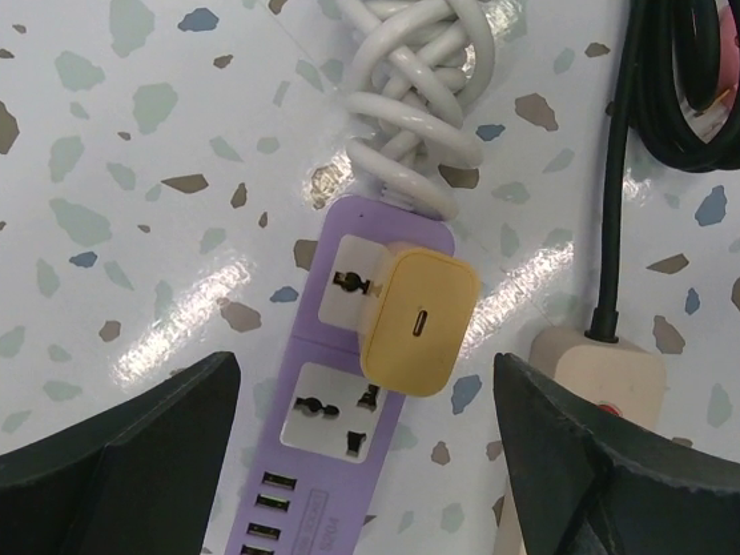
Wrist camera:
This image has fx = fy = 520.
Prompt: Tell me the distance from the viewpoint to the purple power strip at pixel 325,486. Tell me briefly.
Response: 20.0 cm or so.

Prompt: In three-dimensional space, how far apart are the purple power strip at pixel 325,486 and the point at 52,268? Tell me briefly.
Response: The distance is about 14.5 cm.

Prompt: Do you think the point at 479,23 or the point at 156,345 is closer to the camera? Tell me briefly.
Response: Pretty sure it's the point at 479,23.

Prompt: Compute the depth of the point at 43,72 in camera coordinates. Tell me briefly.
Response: Close to 21.3 cm.

